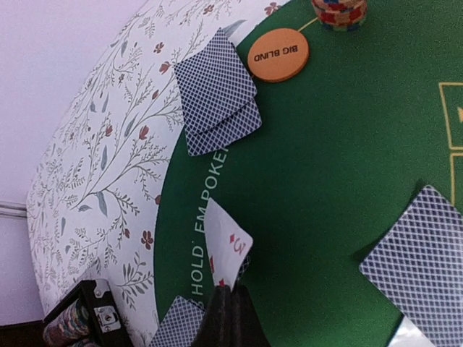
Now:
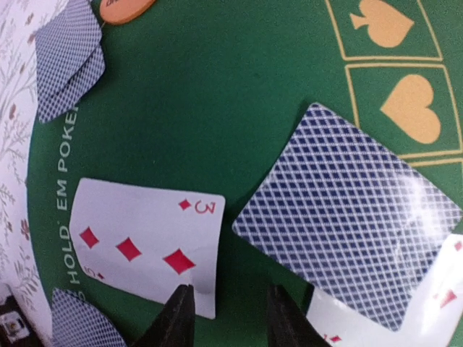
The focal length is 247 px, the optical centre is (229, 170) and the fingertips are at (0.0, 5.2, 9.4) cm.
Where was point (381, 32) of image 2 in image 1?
out of view
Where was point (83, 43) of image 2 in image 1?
[234, 91]
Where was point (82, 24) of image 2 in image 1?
[230, 73]
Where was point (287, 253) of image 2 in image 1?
[392, 290]
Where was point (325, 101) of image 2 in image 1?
[433, 181]
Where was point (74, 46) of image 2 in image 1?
[223, 92]
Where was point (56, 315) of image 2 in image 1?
[170, 318]
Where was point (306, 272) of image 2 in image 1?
[402, 306]
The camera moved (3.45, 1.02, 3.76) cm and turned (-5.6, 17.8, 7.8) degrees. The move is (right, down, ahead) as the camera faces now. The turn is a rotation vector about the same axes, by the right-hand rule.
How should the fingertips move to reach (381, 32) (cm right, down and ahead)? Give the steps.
Match in image 1: out of view, so can't triangulate
Depth by eye ≈ 8.8 cm
Right of the camera ≈ 7.2 cm
Down from the camera ≈ -6.5 cm
From the fingertips = (right, down, depth) - fingertips = (7.2, -6.5, 8.8) - (0.0, 5.2, 9.4) = (7.2, -11.7, -0.6) cm
Is that point where the fingertips would close? no
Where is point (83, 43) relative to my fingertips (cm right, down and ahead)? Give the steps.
Match in image 1: (234, 91)
Lens distortion: too large to triangulate
Depth by eye ≈ 12.3 cm
Right of the camera ≈ -9.3 cm
Down from the camera ≈ -8.1 cm
From the fingertips = (right, down, depth) - fingertips = (-9.3, -8.1, 12.3) - (0.0, 5.2, 9.4) = (-9.3, -13.3, 2.9) cm
Is that point where the fingertips would close? no
